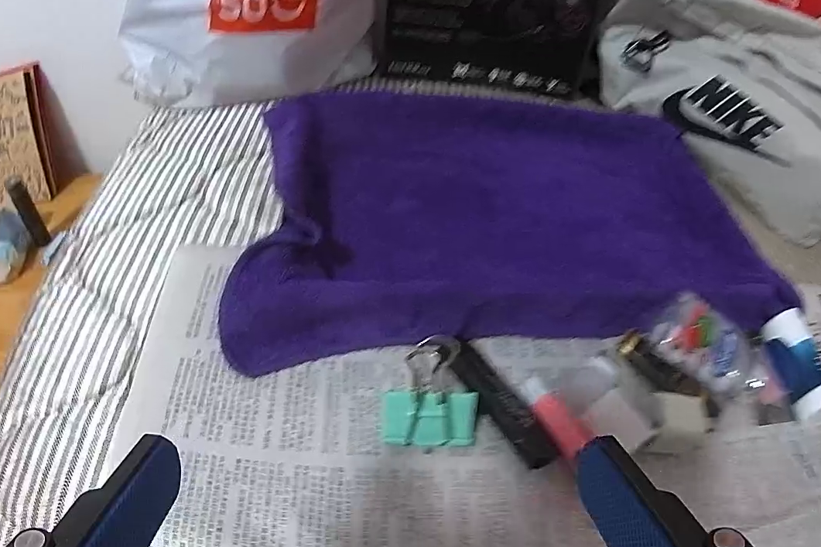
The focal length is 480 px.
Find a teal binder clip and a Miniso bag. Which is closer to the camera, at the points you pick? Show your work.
Teal binder clip: pixel (419, 417), depth ≈ 21.4 cm
Miniso bag: pixel (248, 1), depth ≈ 30.1 cm
Compare the depths: 21.4 < 30.1
Closer: teal binder clip
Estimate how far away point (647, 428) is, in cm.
19.7
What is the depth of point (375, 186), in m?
0.326
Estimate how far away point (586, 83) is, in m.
0.467
